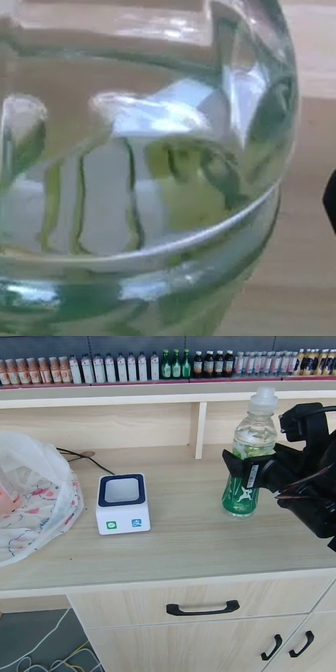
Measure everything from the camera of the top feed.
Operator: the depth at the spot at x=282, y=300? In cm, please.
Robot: Roughly 25.9 centimetres
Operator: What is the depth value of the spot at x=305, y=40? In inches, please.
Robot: Roughly 15.8 inches
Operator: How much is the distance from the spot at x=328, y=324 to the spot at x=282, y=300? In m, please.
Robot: Roughly 0.023 metres
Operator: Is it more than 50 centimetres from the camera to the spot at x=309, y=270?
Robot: Nope
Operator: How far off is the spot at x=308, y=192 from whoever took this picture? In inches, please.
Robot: Roughly 13.0 inches
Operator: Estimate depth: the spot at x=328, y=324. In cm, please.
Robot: Roughly 25.0 centimetres
